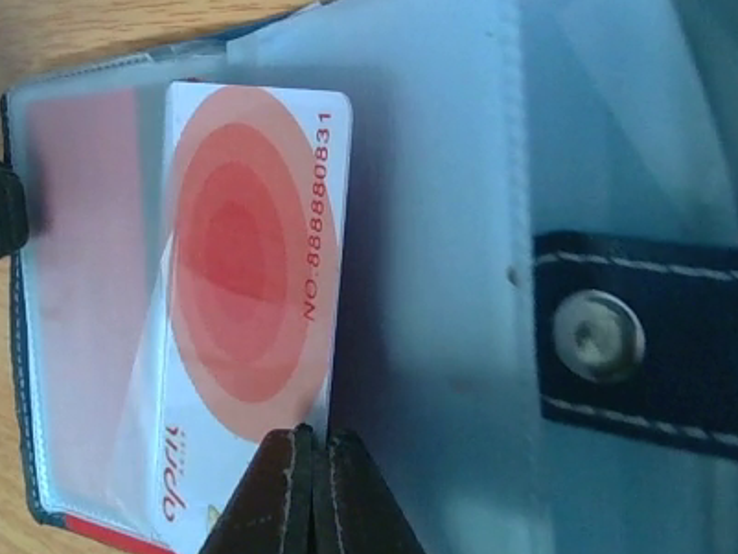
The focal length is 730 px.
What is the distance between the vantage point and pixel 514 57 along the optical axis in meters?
0.080

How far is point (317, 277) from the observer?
0.093 m

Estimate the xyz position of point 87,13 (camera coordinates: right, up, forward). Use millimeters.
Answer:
(-61, 57, 147)

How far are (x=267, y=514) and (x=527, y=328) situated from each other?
0.035m

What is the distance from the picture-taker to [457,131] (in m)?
0.086

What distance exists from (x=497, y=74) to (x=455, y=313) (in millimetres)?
29

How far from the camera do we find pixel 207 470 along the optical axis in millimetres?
117

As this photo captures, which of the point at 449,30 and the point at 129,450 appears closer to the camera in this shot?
the point at 449,30

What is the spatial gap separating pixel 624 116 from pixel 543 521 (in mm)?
47

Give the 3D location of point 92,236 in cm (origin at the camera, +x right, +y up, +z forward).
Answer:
(-5.6, 0.8, 14.3)

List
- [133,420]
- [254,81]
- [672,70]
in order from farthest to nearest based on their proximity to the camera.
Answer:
1. [133,420]
2. [254,81]
3. [672,70]

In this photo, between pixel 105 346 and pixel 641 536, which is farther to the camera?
pixel 105 346

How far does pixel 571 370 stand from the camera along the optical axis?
0.087 m

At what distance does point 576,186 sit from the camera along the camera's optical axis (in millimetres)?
88

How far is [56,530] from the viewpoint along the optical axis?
0.576 ft

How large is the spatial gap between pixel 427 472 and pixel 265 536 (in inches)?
1.25

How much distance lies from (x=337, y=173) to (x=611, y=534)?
54 millimetres

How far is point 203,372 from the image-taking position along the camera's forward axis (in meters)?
0.114

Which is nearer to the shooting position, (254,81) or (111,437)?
(254,81)

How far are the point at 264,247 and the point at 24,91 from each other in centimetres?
9.3

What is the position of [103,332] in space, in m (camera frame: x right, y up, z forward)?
(-0.053, -0.011, 0.143)

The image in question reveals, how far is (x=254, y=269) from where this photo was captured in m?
0.101

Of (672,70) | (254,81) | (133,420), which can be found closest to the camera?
(672,70)
